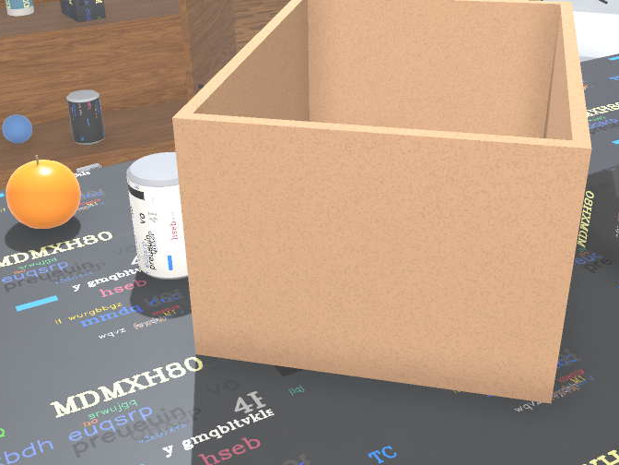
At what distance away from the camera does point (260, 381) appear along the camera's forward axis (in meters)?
0.70

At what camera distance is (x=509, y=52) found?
3.076 feet

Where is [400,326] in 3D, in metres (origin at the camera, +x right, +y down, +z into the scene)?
(0.072, 0.075, 0.674)

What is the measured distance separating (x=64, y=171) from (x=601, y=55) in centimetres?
145.5

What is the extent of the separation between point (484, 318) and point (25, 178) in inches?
20.46

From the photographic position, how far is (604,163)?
1071 millimetres

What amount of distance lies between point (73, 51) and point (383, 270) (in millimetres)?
1587

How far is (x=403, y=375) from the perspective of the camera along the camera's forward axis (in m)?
0.70

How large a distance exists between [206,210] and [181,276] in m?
0.19

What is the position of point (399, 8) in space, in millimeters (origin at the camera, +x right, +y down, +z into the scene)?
(100, -249, 942)

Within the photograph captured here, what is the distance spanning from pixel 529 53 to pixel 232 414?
0.53 m

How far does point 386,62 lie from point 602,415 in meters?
0.48

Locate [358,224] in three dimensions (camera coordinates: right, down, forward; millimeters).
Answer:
(37, -6, 638)

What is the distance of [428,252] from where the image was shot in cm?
63.6

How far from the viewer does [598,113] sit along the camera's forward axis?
122.0cm

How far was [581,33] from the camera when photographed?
1965mm

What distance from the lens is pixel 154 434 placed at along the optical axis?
65.1 centimetres

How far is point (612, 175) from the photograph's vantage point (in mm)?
872
